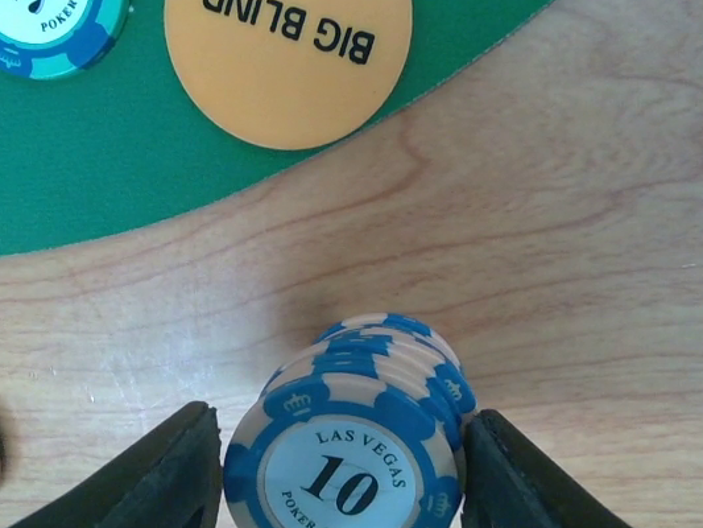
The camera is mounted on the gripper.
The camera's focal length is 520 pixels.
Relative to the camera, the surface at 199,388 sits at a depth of 12.6 cm.
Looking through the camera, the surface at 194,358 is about 12.4 cm away.
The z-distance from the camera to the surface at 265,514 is 8.8 cm.
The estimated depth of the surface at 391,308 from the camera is 11.8 cm.
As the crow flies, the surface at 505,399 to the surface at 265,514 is 6.2 cm.
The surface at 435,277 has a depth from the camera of 11.6 cm.
